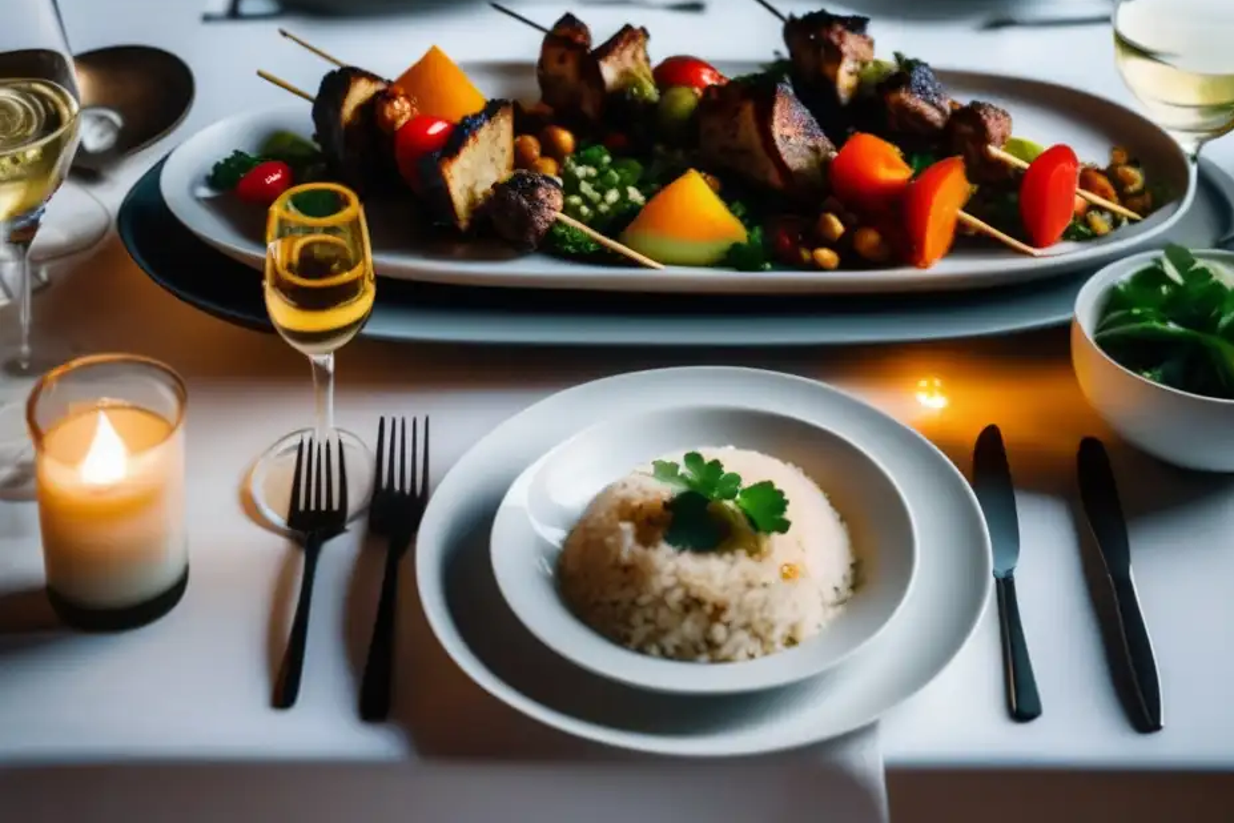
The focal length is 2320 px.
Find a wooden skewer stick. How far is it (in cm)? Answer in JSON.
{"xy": [559, 215], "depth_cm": 118.6}
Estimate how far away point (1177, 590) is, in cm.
103.1
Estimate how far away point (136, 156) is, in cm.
130.9
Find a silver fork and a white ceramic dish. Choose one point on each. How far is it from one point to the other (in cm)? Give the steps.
Silver fork: at (398, 533), depth ≈ 104.8 cm
White ceramic dish: at (537, 268), depth ≈ 117.8 cm
Gap in the image plane ≈ 13.4 cm
Depth gap = 117.8 − 104.8 = 13.0 cm
Straight-line distance = √(gap in the image plane² + depth gap²) = √(13.4² + 13.0²) = 18.7 cm
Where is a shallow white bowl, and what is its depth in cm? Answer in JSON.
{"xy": [675, 434], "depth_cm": 107.6}
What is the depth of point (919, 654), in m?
0.976
